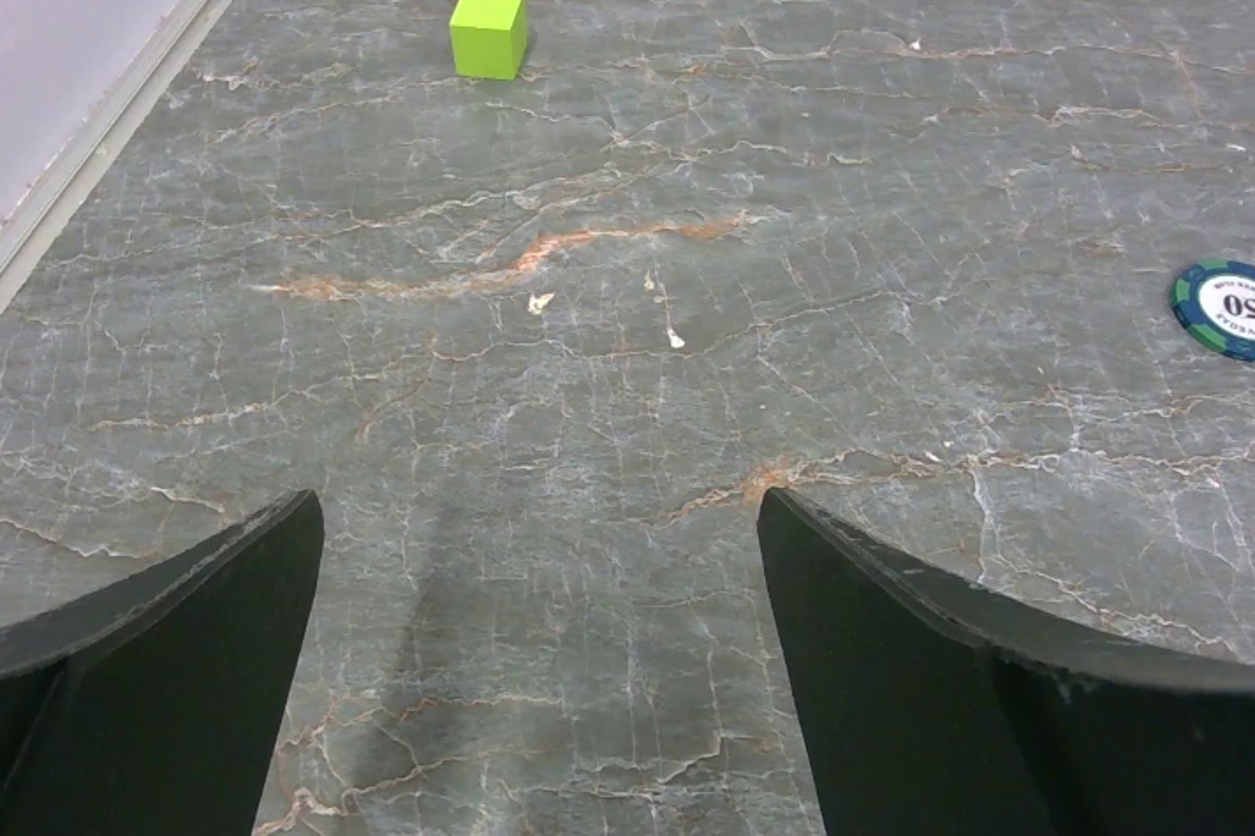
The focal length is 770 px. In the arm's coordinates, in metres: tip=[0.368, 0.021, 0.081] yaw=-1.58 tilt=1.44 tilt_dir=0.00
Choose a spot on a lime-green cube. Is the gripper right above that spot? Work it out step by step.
Lime-green cube: pixel (490, 30)
Going straight down, the gripper lands at: (553, 616)
Gap right in the image ≈ -0.022 m
Gap up in the image ≈ 0.222 m
Image right, in the arm's axes = (cos(yaw), sin(yaw)) = (cos(-1.58), sin(-1.58)) = (-0.009, -1.000)
Image up, in the arm's axes = (-sin(yaw), cos(yaw)) = (1.000, -0.009)
Move = gap right * image right + gap up * image up = -0.022 * (-0.009, -1.000) + 0.222 * (1.000, -0.009) = (0.222, 0.020) m
New position = tip + move = (0.368, 0.021) + (0.222, 0.020) = (0.590, 0.041) m
Length of the move = sqrt(0.222^2 + 0.020^2) = 0.223 m
Lined up (within 0.02 m)? 0.223 >= 0.02, so no
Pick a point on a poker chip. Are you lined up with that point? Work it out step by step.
Poker chip: pixel (1236, 308)
Going straight down, the gripper lands at: (553, 616)
Gap right in the image ≈ 0.223 m
Gap up in the image ≈ 0.095 m
Image right, in the arm's axes = (cos(yaw), sin(yaw)) = (cos(-1.58), sin(-1.58)) = (-0.009, -1.000)
Image up, in the arm's axes = (-sin(yaw), cos(yaw)) = (1.000, -0.009)
Move = gap right * image right + gap up * image up = 0.223 * (-0.009, -1.000) + 0.095 * (1.000, -0.009) = (0.093, -0.224) m
New position = tip + move = (0.368, 0.021) + (0.093, -0.224) = (0.461, -0.203) m
Length of the move = sqrt(0.093^2 + (-0.224)^2) = 0.243 m
Lined up (within 0.02 m)? 0.243 >= 0.02, so no
